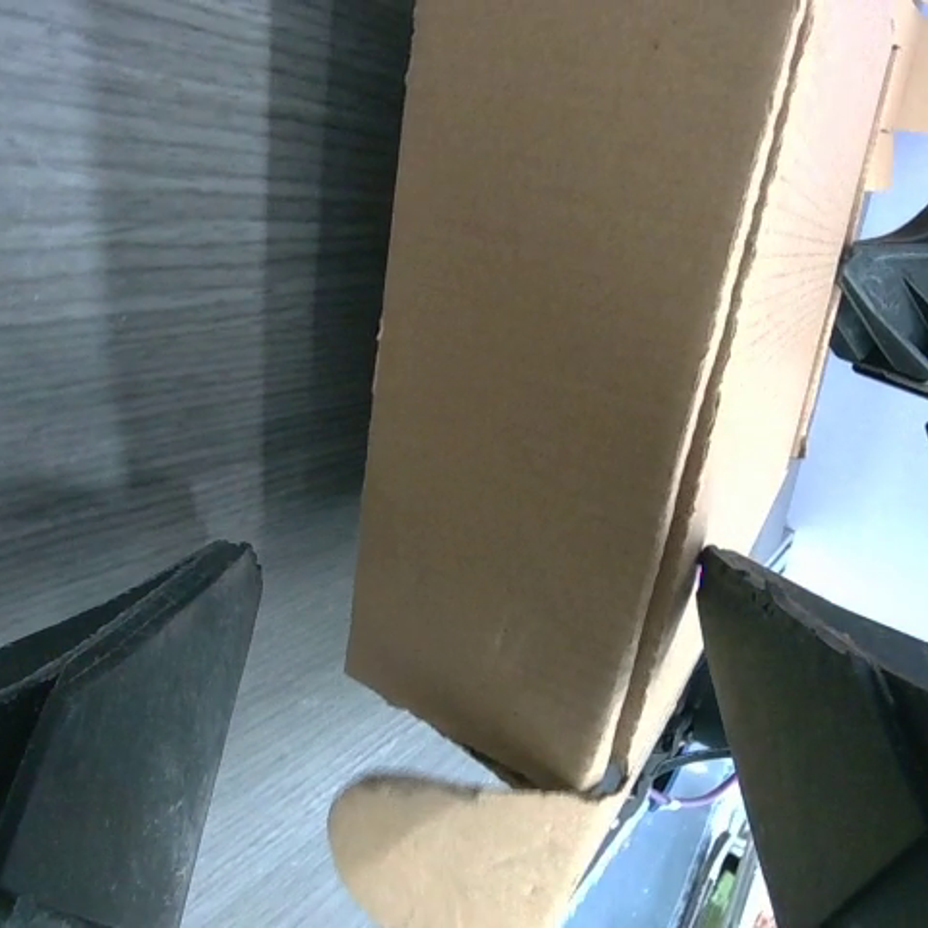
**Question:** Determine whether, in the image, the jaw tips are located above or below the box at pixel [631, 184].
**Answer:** below

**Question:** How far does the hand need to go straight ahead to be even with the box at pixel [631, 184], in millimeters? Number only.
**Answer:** 22

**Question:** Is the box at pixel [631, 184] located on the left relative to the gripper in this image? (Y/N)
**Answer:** N

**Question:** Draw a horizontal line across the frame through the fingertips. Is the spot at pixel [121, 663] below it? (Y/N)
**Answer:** Y

